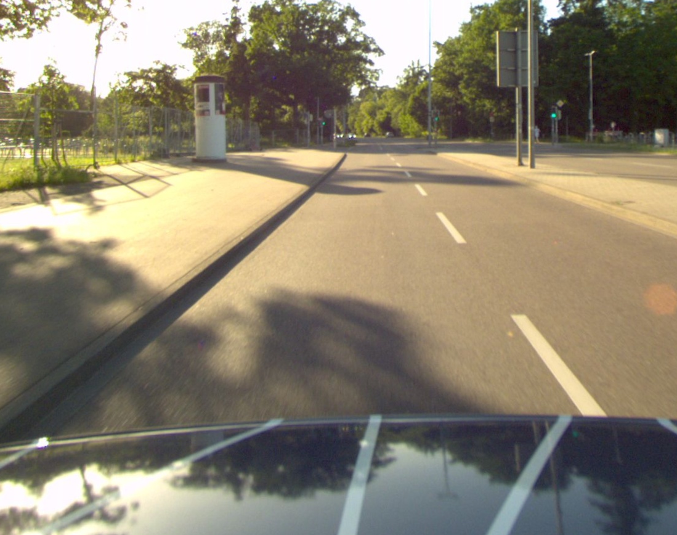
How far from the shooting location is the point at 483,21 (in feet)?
217

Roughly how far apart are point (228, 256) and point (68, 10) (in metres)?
18.7

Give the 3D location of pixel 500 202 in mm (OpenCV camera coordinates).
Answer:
(3890, -1545, 13121)

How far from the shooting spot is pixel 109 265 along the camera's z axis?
279 inches

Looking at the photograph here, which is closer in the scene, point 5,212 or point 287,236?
point 287,236

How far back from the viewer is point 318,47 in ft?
245

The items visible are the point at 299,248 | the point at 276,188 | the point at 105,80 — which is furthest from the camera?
the point at 105,80

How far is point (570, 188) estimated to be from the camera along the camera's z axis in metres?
14.3

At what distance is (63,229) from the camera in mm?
9533

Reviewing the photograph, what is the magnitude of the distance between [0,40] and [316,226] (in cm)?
1956

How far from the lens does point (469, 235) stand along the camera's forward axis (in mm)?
9290

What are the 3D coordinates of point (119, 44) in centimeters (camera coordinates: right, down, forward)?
(-2918, -2949, 7209)

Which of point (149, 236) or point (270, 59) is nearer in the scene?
point (149, 236)

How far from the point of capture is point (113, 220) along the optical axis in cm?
1038

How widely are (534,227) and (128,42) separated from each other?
3000 inches

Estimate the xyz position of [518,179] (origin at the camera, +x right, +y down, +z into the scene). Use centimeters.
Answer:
(572, -274, 1725)

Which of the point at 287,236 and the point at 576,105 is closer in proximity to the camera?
the point at 287,236

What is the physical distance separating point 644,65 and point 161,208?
57.4 meters

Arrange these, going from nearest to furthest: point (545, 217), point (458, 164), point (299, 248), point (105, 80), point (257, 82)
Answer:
1. point (299, 248)
2. point (545, 217)
3. point (458, 164)
4. point (105, 80)
5. point (257, 82)

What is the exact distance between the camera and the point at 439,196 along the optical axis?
49.0 feet

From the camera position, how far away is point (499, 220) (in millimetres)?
10577

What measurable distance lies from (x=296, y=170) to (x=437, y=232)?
1425 centimetres

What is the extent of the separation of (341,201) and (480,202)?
3.38 metres
